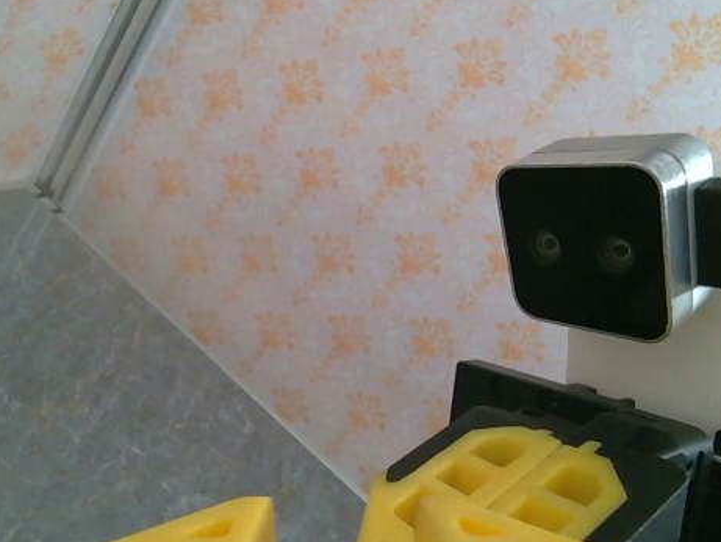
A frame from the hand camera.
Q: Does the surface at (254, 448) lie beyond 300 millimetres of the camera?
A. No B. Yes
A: B
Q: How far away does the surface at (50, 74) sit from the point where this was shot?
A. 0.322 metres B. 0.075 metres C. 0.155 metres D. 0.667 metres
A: D
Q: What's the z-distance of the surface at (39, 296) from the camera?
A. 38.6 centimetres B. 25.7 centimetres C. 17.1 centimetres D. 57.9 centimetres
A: D
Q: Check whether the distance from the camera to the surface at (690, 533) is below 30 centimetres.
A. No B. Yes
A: B
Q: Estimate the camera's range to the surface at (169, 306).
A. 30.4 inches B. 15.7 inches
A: A
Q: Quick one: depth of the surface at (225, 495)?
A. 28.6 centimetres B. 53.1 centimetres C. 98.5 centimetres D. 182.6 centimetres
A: B
